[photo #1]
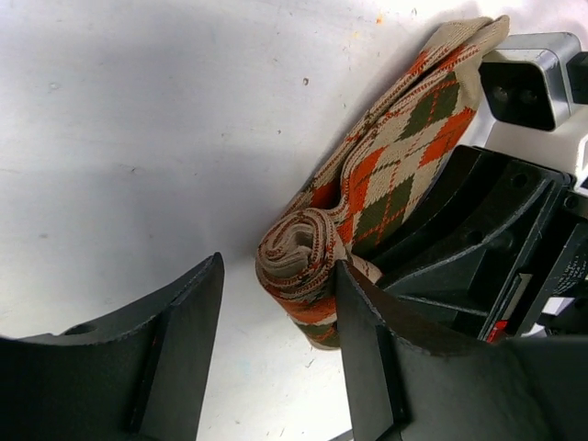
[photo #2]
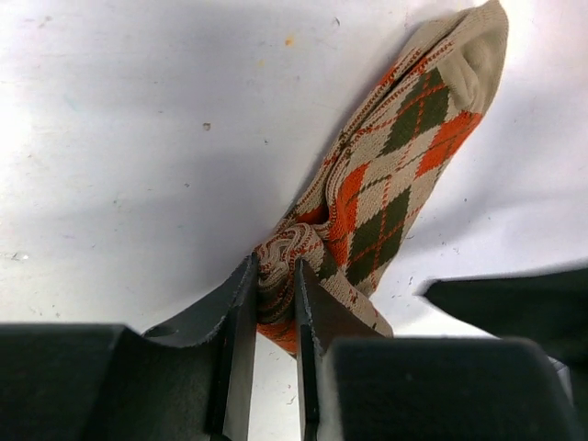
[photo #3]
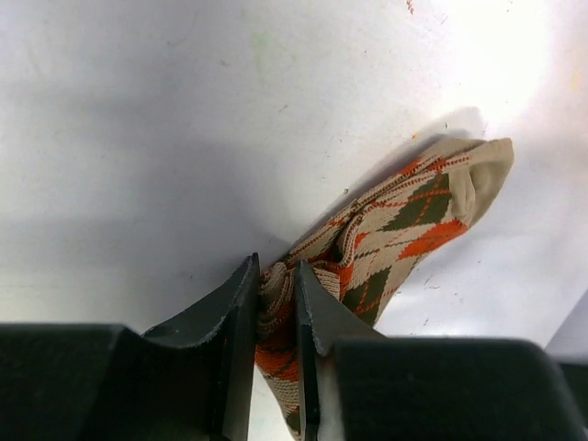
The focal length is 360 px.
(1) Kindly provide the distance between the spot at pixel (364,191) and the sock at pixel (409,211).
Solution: Estimated: 27 millimetres.
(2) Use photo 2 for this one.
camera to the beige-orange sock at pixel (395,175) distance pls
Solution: Roughly 171 millimetres from the viewpoint.
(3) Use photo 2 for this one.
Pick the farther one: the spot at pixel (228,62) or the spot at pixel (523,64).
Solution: The spot at pixel (523,64), I'd say.
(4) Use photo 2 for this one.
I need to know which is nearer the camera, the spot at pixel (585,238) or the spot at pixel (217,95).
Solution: Closer: the spot at pixel (217,95)
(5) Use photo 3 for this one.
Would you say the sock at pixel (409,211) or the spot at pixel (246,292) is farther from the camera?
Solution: I think the sock at pixel (409,211).
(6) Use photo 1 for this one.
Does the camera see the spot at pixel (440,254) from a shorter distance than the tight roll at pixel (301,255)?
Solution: no
